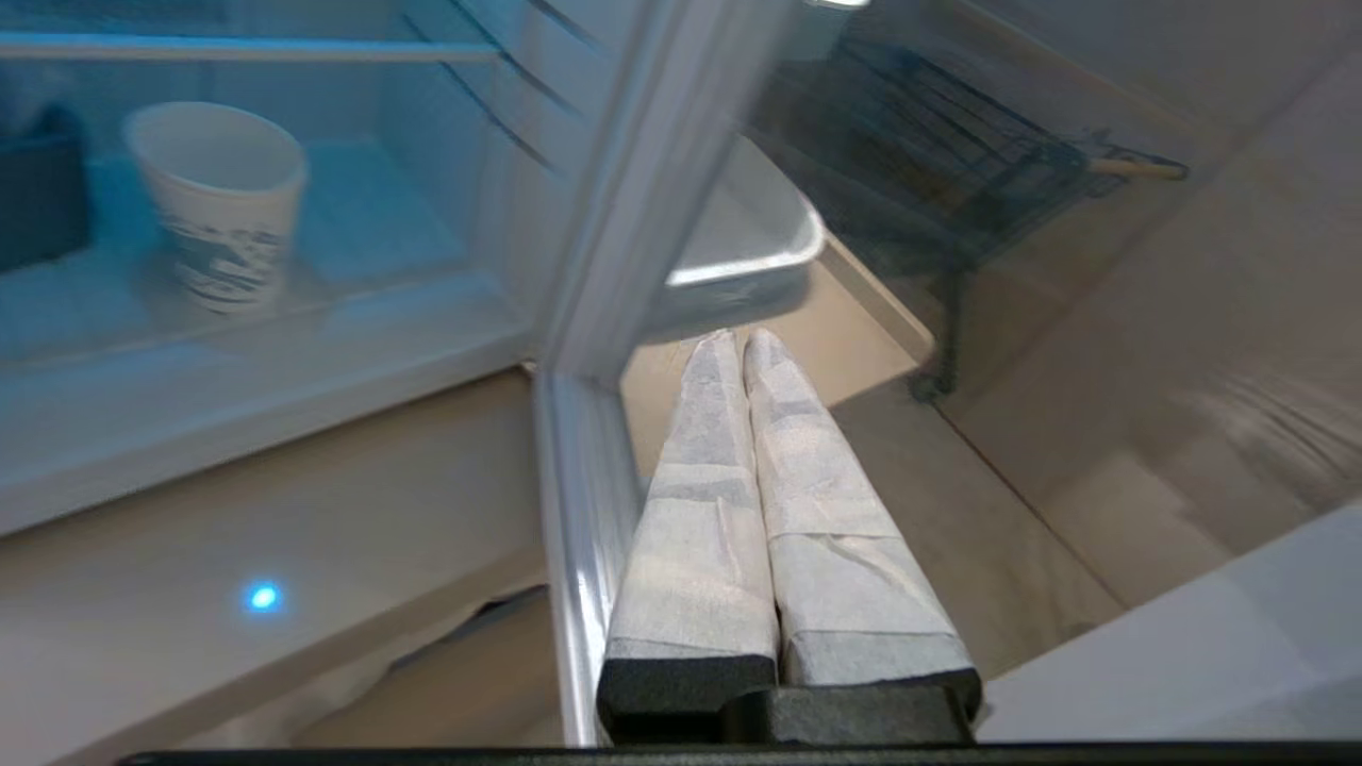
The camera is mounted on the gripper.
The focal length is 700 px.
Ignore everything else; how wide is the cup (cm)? about 8.0cm
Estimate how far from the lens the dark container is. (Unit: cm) about 37.6cm
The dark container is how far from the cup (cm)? about 10.6cm
